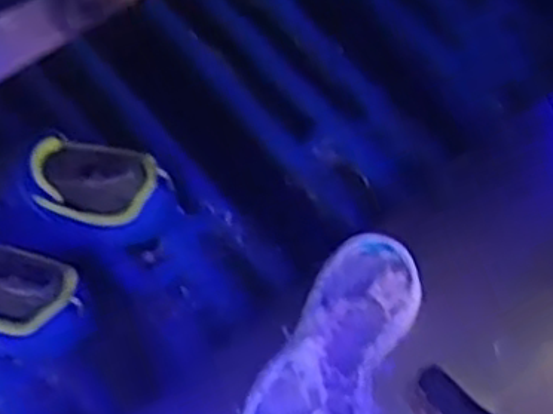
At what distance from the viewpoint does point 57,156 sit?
568 mm

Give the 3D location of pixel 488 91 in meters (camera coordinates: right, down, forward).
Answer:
(0.162, -0.089, 0.671)

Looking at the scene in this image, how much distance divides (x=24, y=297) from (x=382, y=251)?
214 mm

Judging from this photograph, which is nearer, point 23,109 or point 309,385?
point 309,385

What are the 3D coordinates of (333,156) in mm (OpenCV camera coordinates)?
(42, -37, 645)

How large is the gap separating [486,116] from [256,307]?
22.3cm

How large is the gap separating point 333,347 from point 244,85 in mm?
263

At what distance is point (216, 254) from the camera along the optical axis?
2.008ft

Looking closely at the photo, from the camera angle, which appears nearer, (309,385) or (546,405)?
(309,385)

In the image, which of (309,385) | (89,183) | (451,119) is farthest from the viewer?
(451,119)

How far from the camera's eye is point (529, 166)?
604 mm

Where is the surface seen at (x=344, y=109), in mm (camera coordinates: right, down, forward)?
(52, -75, 677)

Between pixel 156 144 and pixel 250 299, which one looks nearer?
pixel 250 299

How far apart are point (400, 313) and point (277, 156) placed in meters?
0.19

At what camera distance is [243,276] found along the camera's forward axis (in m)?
0.60

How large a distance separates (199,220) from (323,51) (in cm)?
17.8

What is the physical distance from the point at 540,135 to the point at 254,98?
220 mm

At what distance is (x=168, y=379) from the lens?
0.59 metres

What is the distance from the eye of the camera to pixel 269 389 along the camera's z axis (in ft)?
1.68

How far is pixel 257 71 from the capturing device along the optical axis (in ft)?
2.31

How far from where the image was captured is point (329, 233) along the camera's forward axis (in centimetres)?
63.3

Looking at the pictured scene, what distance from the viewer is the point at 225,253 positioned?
24.09 inches

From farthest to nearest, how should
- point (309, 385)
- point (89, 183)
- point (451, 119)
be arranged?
point (451, 119), point (89, 183), point (309, 385)
